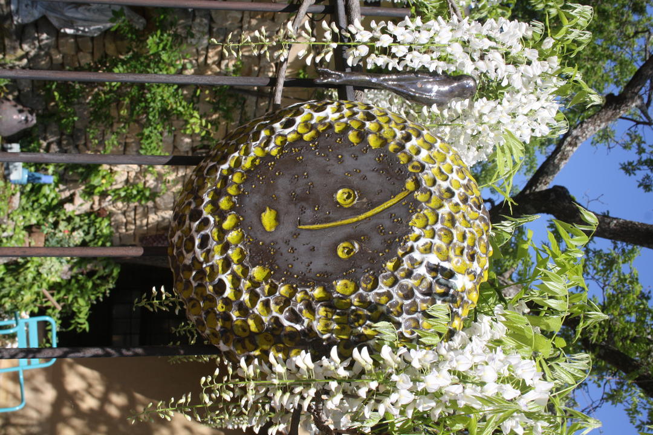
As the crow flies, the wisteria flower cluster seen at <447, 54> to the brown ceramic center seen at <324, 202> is 30.4 centimeters.
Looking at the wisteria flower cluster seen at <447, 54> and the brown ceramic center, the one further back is the wisteria flower cluster.
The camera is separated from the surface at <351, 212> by 82.0 centimeters.
